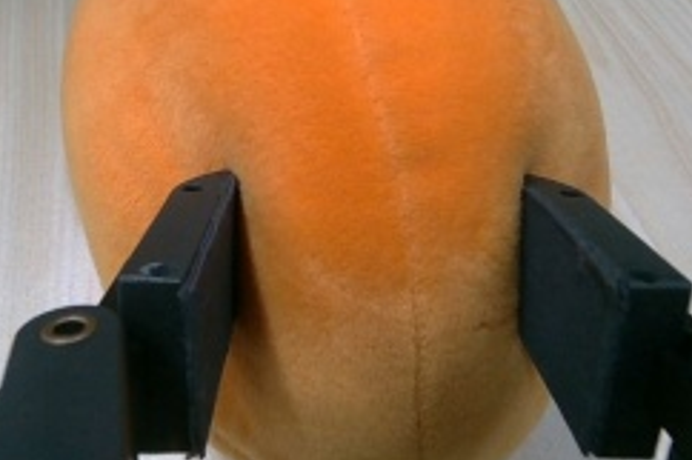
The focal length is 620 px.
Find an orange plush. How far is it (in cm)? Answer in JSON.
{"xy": [321, 41], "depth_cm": 8.9}
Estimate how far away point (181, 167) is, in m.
0.10
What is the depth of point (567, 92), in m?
0.10
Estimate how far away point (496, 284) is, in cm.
8.8
